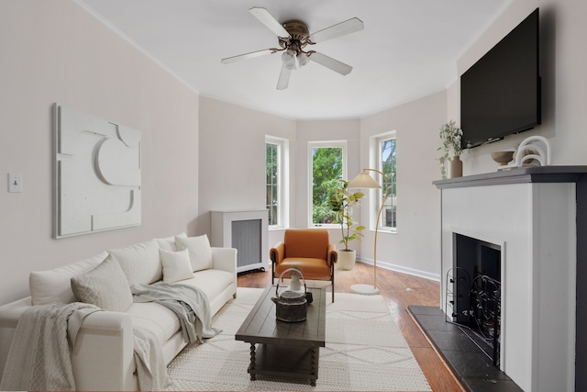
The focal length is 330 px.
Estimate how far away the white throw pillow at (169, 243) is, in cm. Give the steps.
Opposite edges: (157, 243), (187, 236)
Actual size ≈ 31.5 cm
Size in the image = √((187 − 157)² + (243 − 236)²) = 31 px
Depth = focal length × actual size ÷ size in the image = 330 × 31.5 ÷ 31 = 335.3 cm
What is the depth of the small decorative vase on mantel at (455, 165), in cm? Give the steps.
Opposite edges: (456, 155), (455, 178)
Actual size ≈ 21.8 cm
Size in the image = √((456 − 455)² + (178 − 155)²) = 23 px
Depth = focal length × actual size ÷ size in the image = 330 × 21.8 ÷ 23 = 312.8 cm
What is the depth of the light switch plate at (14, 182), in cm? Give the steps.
Opposite edges: (14, 172), (14, 192)
Actual size ≈ 13.1 cm
Size in the image = 192 − 172 = 20 px
Depth = focal length × actual size ÷ size in the image = 330 × 13.1 ÷ 20 = 216.2 cm
